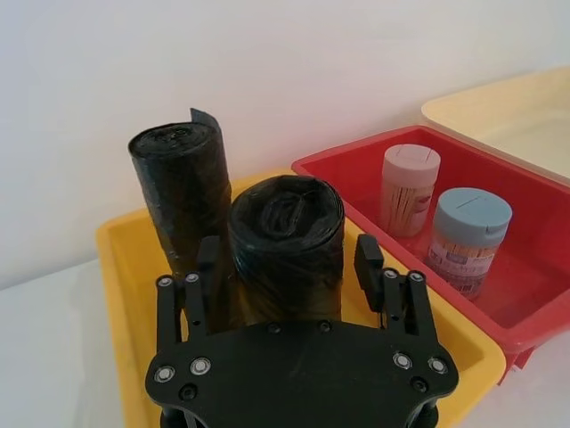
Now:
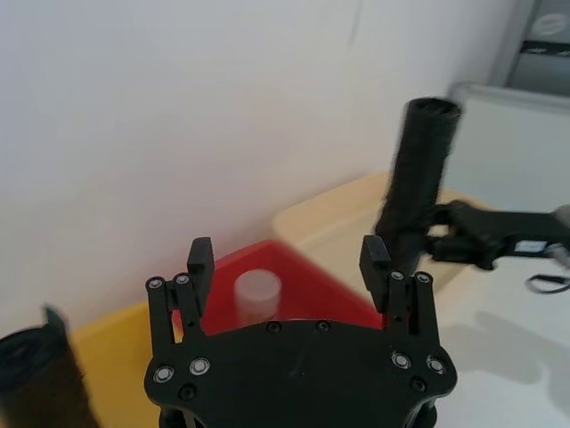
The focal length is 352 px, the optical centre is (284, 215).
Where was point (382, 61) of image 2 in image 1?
out of view
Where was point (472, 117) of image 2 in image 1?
out of view
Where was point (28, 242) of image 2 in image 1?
[199, 76]
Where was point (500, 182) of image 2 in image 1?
out of view
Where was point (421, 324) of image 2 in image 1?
on the gripper
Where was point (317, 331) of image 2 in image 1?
on the gripper
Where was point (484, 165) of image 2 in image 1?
out of view
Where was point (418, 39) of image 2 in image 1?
out of view
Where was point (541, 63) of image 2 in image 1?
out of view
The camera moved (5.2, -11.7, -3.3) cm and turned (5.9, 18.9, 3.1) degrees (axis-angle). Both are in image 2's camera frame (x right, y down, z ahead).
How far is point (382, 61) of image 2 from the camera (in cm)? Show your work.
Match in image 1: out of view, so can't triangulate
Depth by eye ≈ 65.3 cm
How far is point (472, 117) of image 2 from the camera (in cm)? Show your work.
Match in image 1: out of view, so can't triangulate
Depth by eye ≈ 84.0 cm
